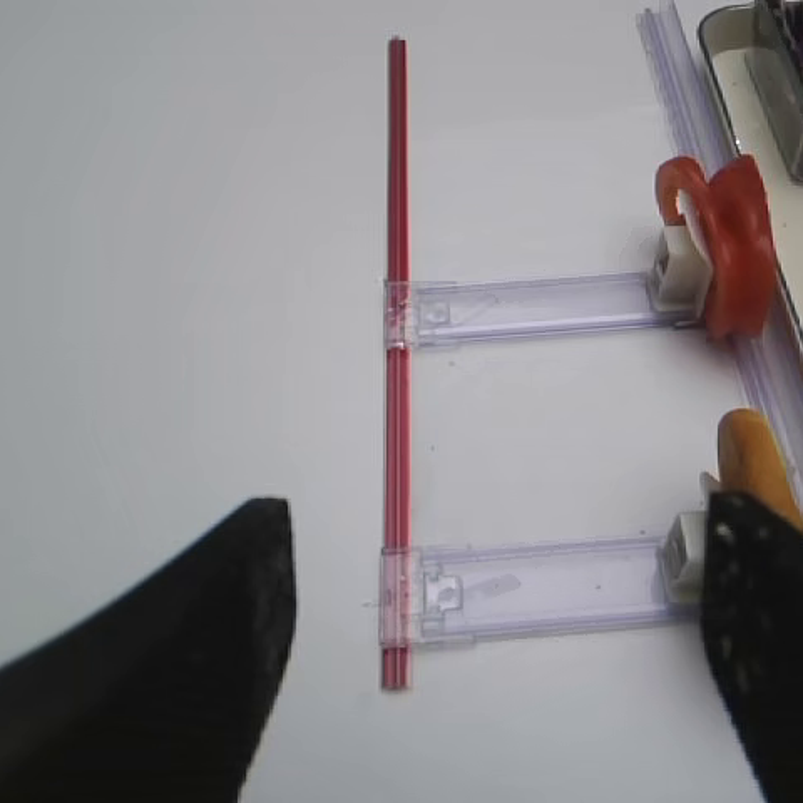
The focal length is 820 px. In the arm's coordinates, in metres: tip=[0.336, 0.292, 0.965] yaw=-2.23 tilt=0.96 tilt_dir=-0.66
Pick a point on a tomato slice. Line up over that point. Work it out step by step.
Tomato slice: pixel (728, 201)
Spot straight below the gripper: (493, 762)
Offset right in the picture ≈ 0.104 m
Offset up in the picture ≈ 0.213 m
Picture right, in the arm's axes = (cos(yaw), sin(yaw)) = (cos(-2.23), sin(-2.23)) = (-0.612, -0.790)
Picture up, in the arm's axes = (-sin(yaw), cos(yaw)) = (0.790, -0.612)
Move = offset right × picture right + offset up × picture up = 0.104 × (-0.612, -0.790) + 0.213 × (0.790, -0.612) = (0.105, -0.213) m
Goal = tip + move = (0.336, 0.292) + (0.105, -0.213) = (0.441, 0.079) m
Distance to move = √(0.105² + (-0.213)²) = 0.237 m
Lined up before the move (within 0.02 m)? 0.237 ≥ 0.02, so no
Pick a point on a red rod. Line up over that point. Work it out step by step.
Red rod: pixel (397, 484)
Spot straight below the gripper: (493, 762)
Offset right in the picture ≈ -0.041 m
Offset up in the picture ≈ 0.110 m
Picture right, in the arm's axes = (cos(yaw), sin(yaw)) = (cos(-2.23), sin(-2.23)) = (-0.612, -0.790)
Picture up, in the arm's axes = (-sin(yaw), cos(yaw)) = (0.790, -0.612)
Move = offset right × picture right + offset up × picture up = -0.041 × (-0.612, -0.790) + 0.110 × (0.790, -0.612) = (0.112, -0.035) m
Goal = tip + move = (0.336, 0.292) + (0.112, -0.035) = (0.448, 0.257) m
Distance to move = √(0.112² + (-0.035)²) = 0.117 m
Lined up before the move (within 0.02 m)? 0.117 ≥ 0.02, so no
